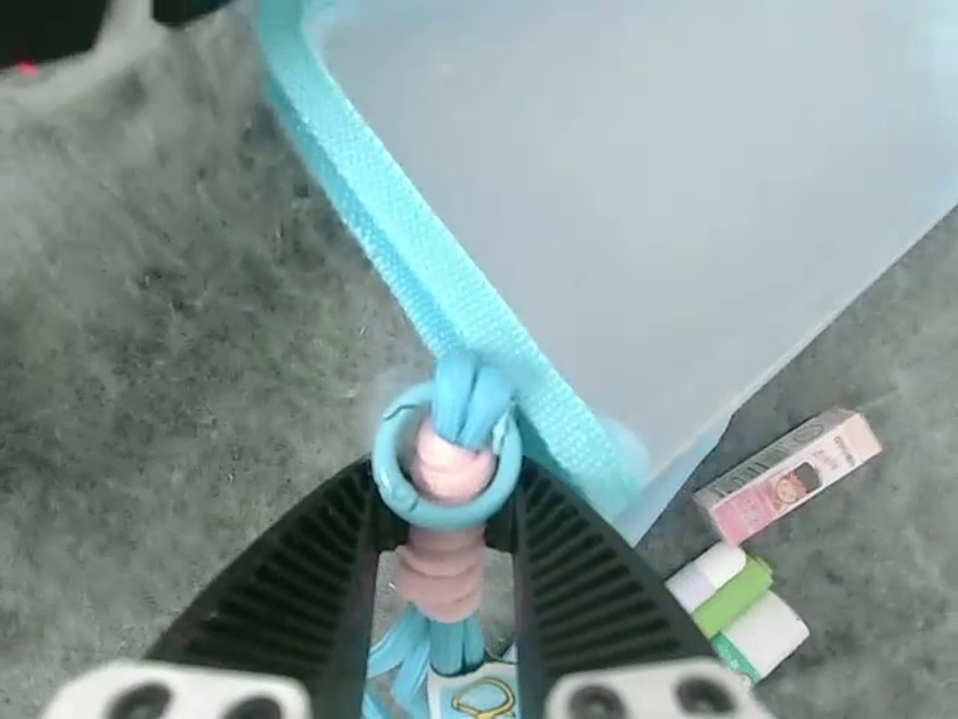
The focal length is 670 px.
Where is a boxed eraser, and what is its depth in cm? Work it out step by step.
Position in the image: (773, 483)
Edges: (712, 522), (867, 422)
Apparent size = √((867 - 712)² + (522 - 422)²) = 184 px
Actual size ≈ 6.0 cm
Distance = focal length × actual size / apparent size = 670 × 6.0 / 184 = 21.8 cm
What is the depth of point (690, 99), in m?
0.22
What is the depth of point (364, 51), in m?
0.21
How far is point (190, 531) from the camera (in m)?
0.21
